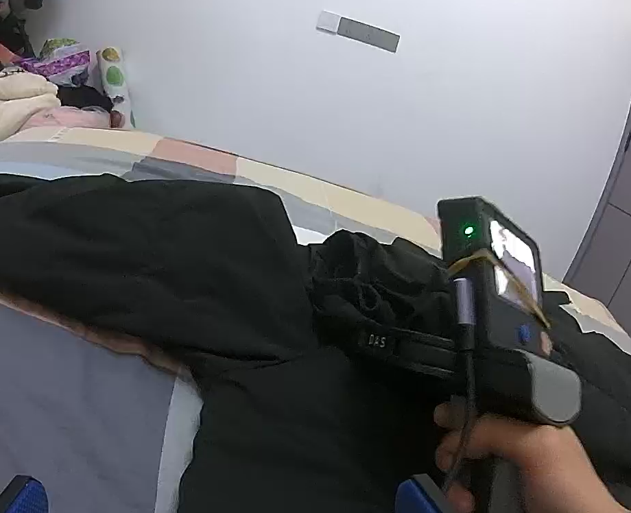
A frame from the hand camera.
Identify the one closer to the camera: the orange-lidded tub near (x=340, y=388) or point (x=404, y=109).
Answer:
not in this picture
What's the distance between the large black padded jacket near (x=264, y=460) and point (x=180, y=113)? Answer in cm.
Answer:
185 cm
